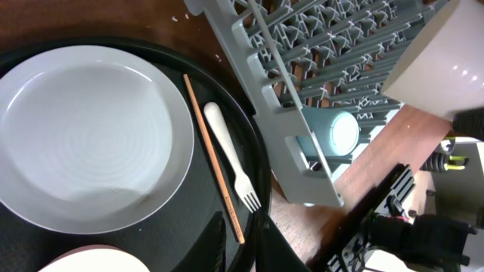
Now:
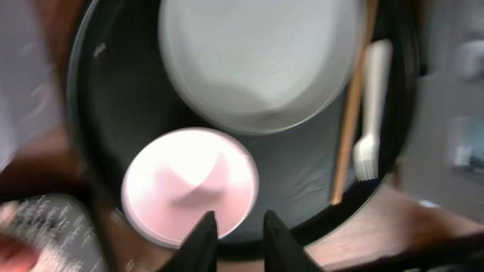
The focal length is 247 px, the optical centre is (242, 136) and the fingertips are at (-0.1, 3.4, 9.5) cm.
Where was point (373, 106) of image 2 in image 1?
[229, 151]
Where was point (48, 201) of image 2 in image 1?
out of view
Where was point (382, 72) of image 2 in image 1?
[221, 125]
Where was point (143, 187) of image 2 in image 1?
out of view
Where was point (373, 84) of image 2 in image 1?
[220, 136]
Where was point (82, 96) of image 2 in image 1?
out of view
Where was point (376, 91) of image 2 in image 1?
[226, 139]
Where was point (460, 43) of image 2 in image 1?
[260, 89]
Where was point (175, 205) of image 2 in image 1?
out of view
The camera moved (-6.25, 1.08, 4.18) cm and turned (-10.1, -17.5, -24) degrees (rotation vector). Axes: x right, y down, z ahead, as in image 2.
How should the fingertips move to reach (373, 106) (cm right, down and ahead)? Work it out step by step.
Match in image 1: (229, 151)
Lens distortion: small
Corrected for the turn = (229, 151) rotated by (10.1, 17.5, 24) degrees = (308, 117)
Shift in x = 308 - 373 = -65 px
Pixels from centre = 308 - 242 = 66 px
Depth = (focal length * move right - pixels from centre * move ahead) / shift = (247 * (-6.25) - 66 * 4.18) / (-65) = (-1543.75 - 275.88) / (-65) = -1819.63 / (-65) = 28.0 cm
Right of the camera: about 15.0 cm
Down from the camera: about -3.5 cm
From the fingertips = (right, down, depth) - fingertips = (15.0, -3.5, 28.0) - (-0.1, 3.4, 9.5) = (15.1, -6.9, 18.5) cm
Between the fingers? no
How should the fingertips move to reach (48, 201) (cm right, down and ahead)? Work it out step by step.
Match in image 1: out of view, so can't triangulate
Depth: about 25.2 cm
Right of the camera: about -20.1 cm
Down from the camera: about 6.7 cm
From the fingertips = (right, down, depth) - fingertips = (-20.1, 6.7, 25.2) - (-0.1, 3.4, 9.5) = (-20.0, 3.3, 15.7) cm
Between the fingers? no
